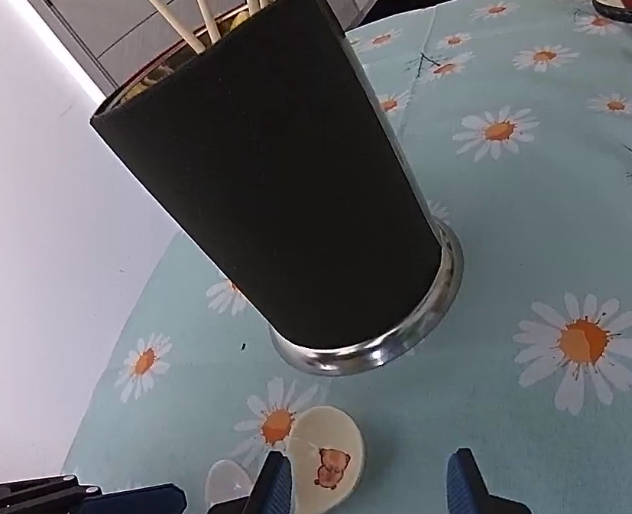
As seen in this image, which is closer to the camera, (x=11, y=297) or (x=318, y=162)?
(x=318, y=162)

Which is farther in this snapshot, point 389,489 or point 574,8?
point 574,8

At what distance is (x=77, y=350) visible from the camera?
1.39 m

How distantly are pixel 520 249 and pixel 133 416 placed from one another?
26.8cm

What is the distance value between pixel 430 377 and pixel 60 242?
1484 millimetres

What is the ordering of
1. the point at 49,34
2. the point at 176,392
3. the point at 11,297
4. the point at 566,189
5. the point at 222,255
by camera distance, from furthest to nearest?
1. the point at 49,34
2. the point at 11,297
3. the point at 176,392
4. the point at 566,189
5. the point at 222,255

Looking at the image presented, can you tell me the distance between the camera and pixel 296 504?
183 millimetres

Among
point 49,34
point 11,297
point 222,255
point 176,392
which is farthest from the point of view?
point 49,34

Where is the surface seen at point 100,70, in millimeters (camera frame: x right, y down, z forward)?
(-749, -673, 1425)

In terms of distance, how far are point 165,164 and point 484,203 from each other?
184 millimetres

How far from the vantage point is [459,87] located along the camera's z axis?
1.255 ft

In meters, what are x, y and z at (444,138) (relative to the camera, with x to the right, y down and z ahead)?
(0.092, -0.090, 0.333)

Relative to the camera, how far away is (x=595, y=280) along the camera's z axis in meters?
0.19

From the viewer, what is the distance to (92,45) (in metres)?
1.34

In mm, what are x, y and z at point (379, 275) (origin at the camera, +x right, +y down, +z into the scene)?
(28, 8, 207)

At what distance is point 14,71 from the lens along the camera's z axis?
1234mm

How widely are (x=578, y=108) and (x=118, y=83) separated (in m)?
1.54

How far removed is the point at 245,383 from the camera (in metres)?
0.26

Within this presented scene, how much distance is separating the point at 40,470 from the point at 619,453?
156.2cm

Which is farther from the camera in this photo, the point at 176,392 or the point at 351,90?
the point at 176,392

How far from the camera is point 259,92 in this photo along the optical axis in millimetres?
148

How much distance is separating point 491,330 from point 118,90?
0.21 m

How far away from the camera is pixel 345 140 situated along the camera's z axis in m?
0.17
